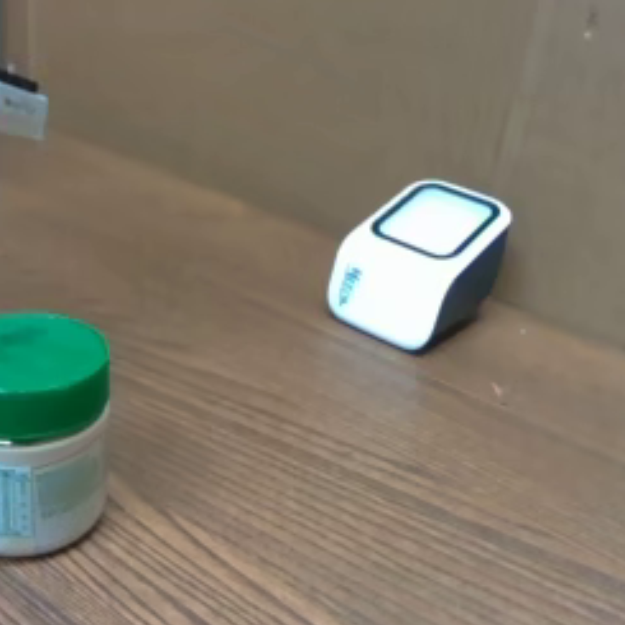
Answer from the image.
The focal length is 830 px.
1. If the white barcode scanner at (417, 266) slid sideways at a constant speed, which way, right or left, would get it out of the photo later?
left
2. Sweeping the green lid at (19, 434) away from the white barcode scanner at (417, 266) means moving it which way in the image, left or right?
left
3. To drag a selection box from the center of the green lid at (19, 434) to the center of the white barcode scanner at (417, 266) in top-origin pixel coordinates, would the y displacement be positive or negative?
negative
